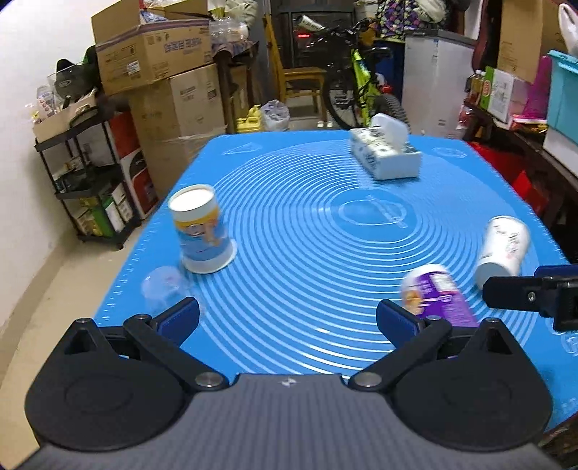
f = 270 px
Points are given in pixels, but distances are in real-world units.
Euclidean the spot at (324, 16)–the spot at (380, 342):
328.0 centimeters
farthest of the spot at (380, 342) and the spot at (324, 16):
the spot at (324, 16)
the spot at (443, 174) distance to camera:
45.9 centimeters
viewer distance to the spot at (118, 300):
27.5 centimeters
